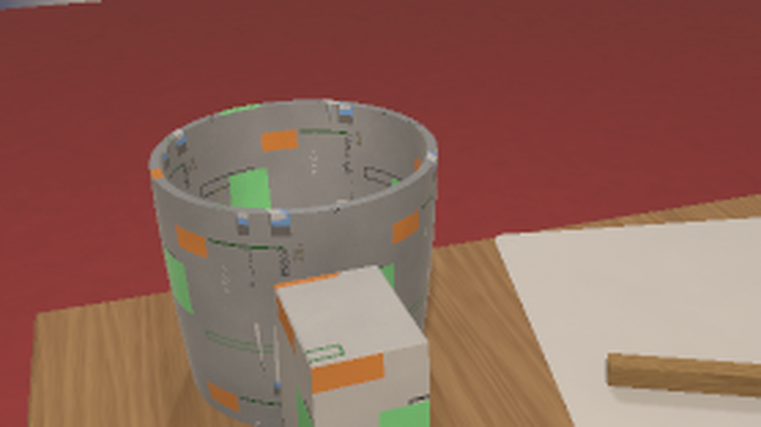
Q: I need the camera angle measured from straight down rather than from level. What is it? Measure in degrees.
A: 63
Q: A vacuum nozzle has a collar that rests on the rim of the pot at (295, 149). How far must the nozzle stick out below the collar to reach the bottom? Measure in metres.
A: 0.12
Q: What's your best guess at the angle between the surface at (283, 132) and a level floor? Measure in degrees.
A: 88
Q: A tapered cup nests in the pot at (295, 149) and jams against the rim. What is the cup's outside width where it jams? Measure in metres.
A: 0.13
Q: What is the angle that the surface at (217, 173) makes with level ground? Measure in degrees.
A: 87
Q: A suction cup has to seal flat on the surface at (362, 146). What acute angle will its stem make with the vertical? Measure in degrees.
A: 88
